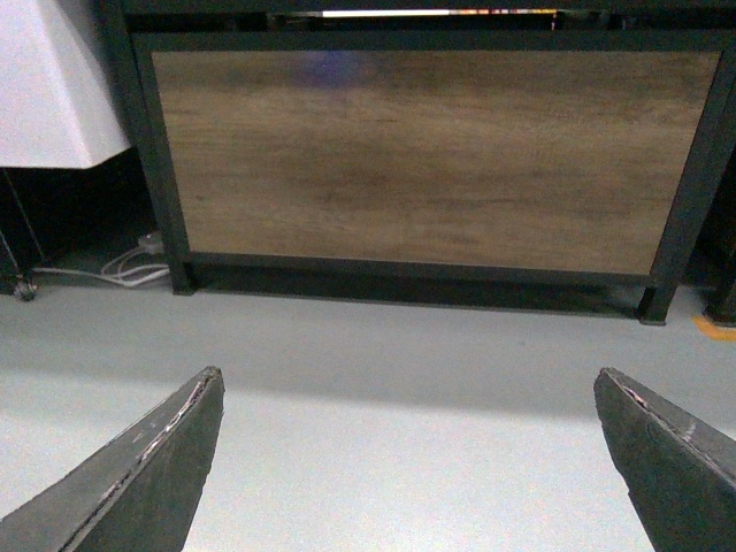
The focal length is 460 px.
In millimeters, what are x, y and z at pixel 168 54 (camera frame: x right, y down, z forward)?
(-366, -415, 830)

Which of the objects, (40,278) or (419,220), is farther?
(40,278)

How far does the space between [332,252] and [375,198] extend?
6.31 inches

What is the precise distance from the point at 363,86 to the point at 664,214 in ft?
2.044

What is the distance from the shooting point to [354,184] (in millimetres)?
918

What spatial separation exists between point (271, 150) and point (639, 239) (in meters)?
0.755

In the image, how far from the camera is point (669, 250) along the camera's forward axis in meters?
0.910

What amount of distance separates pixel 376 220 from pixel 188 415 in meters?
0.886

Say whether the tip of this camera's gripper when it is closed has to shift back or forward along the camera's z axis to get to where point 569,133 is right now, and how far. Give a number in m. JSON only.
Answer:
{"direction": "forward", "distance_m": 0.721}

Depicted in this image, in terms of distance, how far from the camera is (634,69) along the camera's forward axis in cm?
76.2

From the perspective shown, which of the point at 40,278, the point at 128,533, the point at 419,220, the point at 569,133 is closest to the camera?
the point at 128,533

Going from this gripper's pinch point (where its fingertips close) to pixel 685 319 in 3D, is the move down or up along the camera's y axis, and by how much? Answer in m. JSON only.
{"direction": "down", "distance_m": 0.060}

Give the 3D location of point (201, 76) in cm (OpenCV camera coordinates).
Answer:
(-30.8, -38.0, 84.2)

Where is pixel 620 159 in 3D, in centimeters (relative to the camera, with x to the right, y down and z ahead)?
(46.3, -22.5, 83.5)

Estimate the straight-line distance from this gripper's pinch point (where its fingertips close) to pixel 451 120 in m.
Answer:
0.808

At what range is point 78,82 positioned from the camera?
81.5 cm

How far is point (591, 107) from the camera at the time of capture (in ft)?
2.612

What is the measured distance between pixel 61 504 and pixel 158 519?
0.056ft

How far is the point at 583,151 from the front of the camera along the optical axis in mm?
834

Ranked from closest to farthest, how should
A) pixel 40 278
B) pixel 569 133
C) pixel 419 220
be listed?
pixel 569 133 < pixel 419 220 < pixel 40 278

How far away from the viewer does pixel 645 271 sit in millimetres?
945

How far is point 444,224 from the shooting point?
0.943 meters

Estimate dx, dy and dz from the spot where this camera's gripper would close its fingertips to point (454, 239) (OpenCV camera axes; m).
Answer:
(0.172, -0.110, 0.858)

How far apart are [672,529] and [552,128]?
0.854 m

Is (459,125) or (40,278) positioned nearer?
(459,125)

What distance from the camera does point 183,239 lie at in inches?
40.84

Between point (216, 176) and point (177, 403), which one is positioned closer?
point (177, 403)
